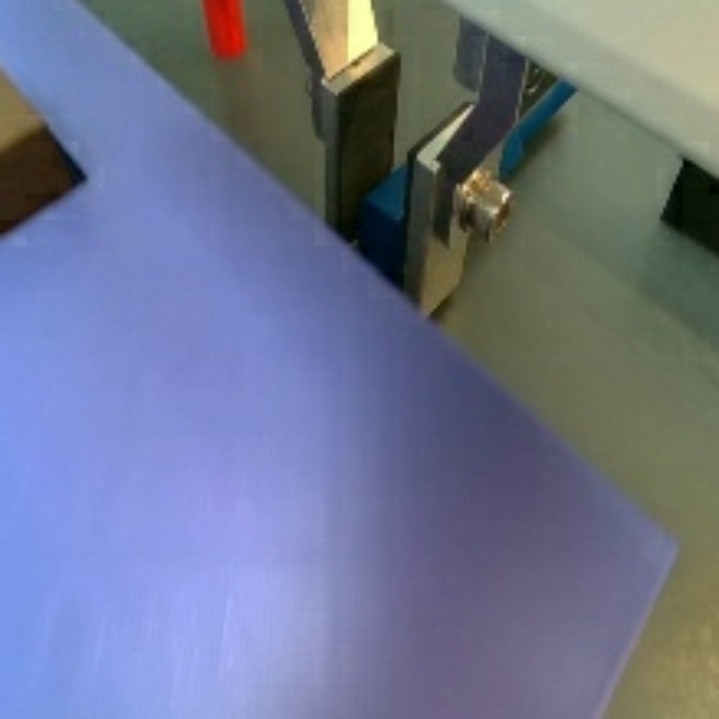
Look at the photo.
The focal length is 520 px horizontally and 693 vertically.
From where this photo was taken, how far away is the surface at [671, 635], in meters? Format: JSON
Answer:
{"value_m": 0.106}
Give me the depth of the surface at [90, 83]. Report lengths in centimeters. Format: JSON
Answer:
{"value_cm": 10.7}
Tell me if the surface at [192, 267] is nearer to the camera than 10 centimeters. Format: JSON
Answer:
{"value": true}
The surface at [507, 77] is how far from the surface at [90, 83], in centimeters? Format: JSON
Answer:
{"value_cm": 8.5}
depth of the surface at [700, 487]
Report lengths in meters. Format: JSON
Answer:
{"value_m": 0.122}
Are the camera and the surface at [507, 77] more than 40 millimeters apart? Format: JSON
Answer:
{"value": true}
